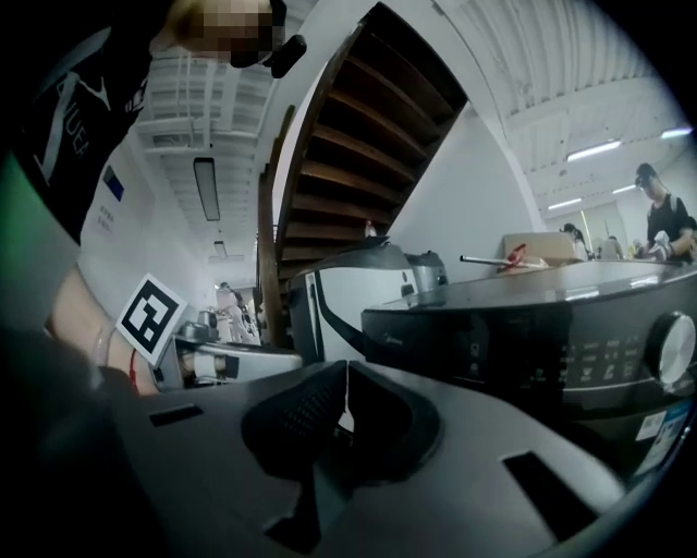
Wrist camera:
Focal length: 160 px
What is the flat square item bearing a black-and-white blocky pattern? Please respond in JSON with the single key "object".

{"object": "fiducial marker"}

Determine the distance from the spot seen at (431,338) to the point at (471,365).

~6.5 cm

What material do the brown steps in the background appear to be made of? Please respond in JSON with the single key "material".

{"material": "wood"}

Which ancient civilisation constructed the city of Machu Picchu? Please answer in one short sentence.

The Inca civilisation constructed Machu Picchu.

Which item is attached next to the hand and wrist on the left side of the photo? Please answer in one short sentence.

A square black-and-white marker is next to the wrist on the left.

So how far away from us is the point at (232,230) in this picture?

Approximately 297.7 cm.

